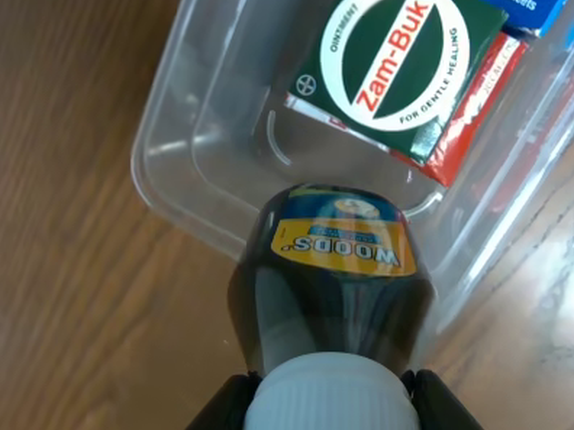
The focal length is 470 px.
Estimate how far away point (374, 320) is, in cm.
9.8
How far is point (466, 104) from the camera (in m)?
0.193
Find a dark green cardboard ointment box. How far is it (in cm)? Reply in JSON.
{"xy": [410, 32], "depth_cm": 18.2}
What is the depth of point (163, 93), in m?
0.170
